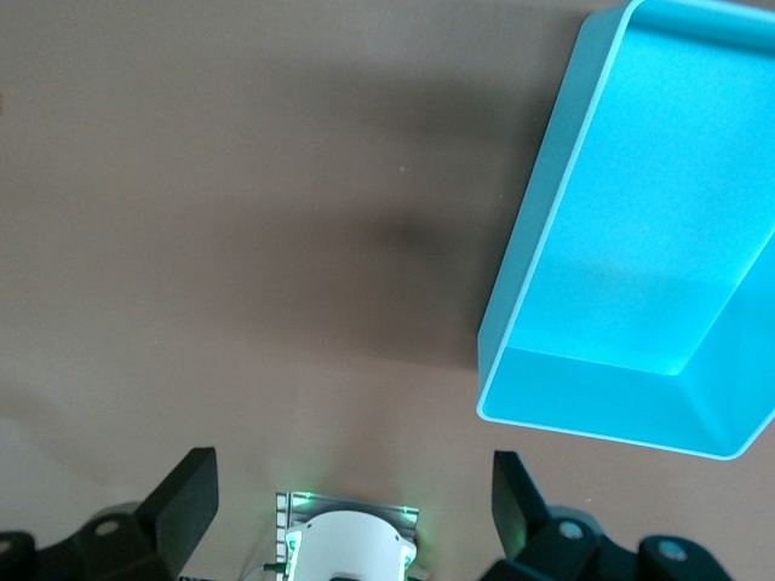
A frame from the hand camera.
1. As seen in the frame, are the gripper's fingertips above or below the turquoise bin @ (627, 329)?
below
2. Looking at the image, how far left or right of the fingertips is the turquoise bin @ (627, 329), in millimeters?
right by 250 mm
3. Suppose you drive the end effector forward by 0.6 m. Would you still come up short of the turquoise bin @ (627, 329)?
nope
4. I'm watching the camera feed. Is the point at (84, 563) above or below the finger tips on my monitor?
below
